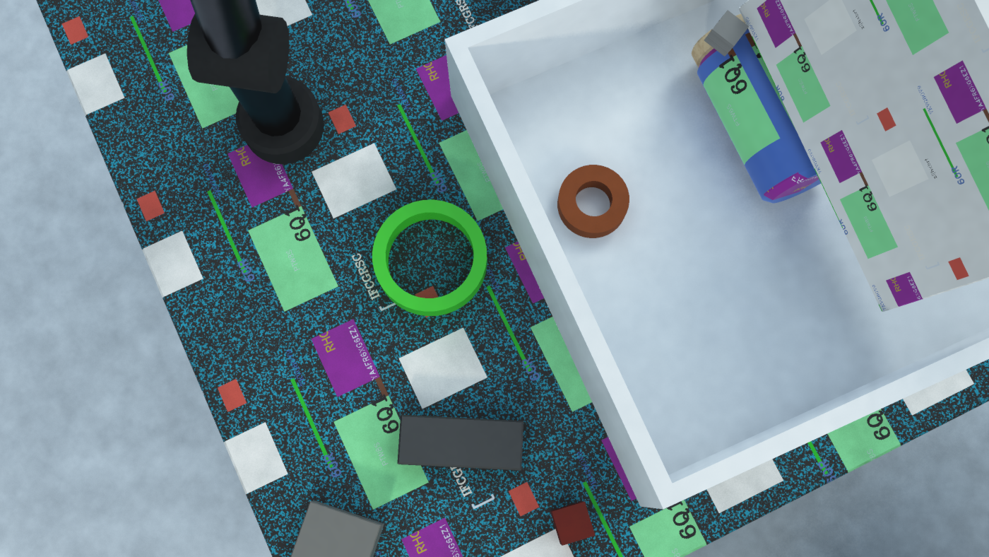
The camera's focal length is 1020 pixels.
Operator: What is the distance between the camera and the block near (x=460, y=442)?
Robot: approximately 84.2 cm
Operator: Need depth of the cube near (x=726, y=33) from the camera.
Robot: approximately 82.8 cm
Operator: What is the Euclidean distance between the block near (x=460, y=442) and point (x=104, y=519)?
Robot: approximately 88.1 cm
